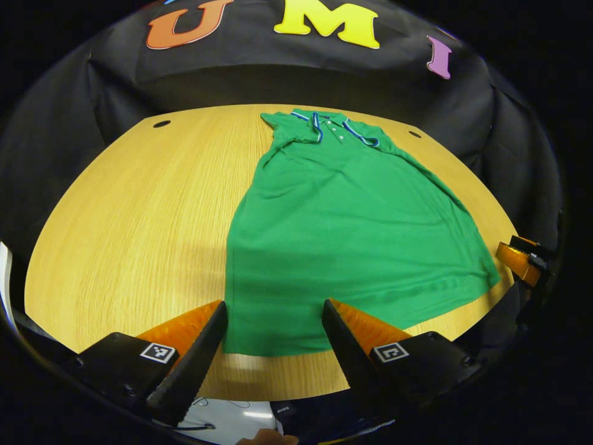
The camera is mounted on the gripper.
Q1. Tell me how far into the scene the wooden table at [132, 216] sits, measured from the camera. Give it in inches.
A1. 7.4

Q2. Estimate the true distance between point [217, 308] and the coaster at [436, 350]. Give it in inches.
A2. coaster not visible

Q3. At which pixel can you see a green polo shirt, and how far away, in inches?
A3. [343, 222], 8.5 inches

